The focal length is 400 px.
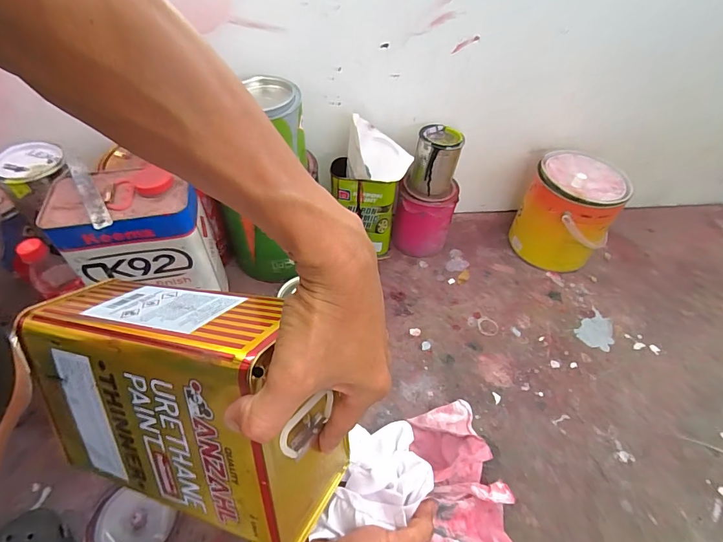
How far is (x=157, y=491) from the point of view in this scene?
31.8 cm

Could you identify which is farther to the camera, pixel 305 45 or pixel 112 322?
pixel 305 45

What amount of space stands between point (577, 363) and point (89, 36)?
0.722 meters

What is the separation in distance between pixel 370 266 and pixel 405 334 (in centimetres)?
45.5

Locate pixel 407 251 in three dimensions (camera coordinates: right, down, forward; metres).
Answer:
(0.091, -0.039, 0.792)

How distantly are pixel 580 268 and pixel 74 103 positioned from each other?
83.4 centimetres

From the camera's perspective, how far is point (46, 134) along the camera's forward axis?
0.659m

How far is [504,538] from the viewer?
1.531 ft

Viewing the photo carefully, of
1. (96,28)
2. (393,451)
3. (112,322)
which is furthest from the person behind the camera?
(393,451)

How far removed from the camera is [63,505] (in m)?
0.499

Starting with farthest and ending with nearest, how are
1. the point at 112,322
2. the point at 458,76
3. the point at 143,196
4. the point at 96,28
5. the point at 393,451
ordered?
1. the point at 458,76
2. the point at 143,196
3. the point at 393,451
4. the point at 112,322
5. the point at 96,28

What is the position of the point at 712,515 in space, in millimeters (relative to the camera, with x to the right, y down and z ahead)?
(460, 321, 520)

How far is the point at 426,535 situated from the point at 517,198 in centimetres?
69.8

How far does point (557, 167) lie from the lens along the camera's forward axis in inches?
28.46

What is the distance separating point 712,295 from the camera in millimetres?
772

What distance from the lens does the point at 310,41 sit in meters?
0.596

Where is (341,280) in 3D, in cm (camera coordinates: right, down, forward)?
(-1.2, 0.5, 22.5)

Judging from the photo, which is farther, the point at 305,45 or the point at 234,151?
the point at 305,45

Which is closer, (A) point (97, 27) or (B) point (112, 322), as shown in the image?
(A) point (97, 27)

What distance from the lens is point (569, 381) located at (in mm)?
632

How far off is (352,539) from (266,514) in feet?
0.328

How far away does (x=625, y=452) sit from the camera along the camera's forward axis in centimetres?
56.6

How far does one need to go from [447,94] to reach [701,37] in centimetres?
49.1
